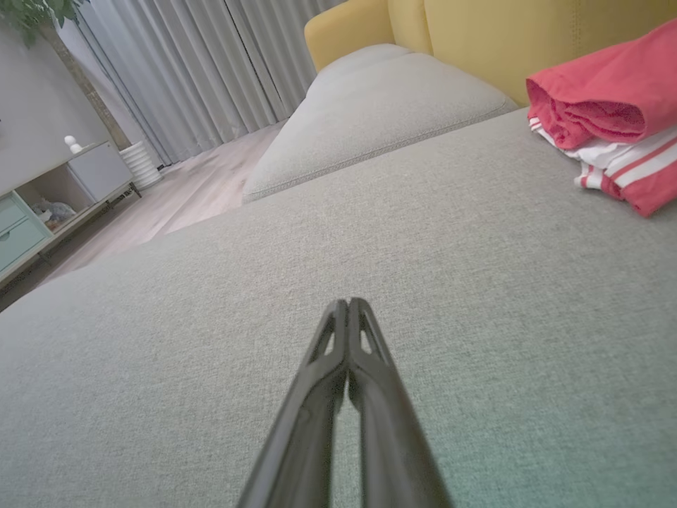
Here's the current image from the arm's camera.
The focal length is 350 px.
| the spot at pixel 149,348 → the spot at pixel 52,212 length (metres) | 2.802 |
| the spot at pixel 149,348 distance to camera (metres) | 0.255 |
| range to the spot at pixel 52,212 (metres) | 2.371 |
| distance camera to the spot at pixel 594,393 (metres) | 0.133 |
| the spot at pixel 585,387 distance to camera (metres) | 0.136 |
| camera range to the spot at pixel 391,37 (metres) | 2.472 |
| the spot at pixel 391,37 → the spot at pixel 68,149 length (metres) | 2.596 |
